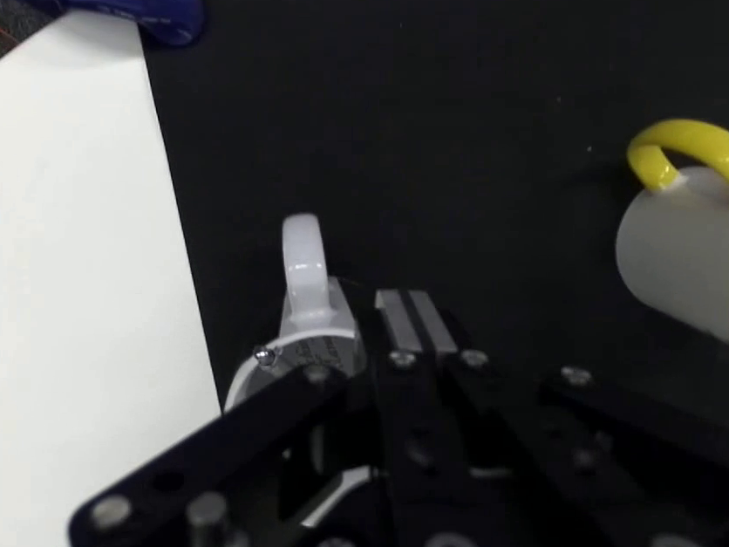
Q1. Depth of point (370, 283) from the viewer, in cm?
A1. 35.6

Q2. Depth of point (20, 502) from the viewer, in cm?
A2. 36.9

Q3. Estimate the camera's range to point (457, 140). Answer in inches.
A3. 13.4

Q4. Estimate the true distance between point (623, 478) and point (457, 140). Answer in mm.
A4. 263

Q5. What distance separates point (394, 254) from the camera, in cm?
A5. 35.3

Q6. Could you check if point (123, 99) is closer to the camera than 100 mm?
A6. No

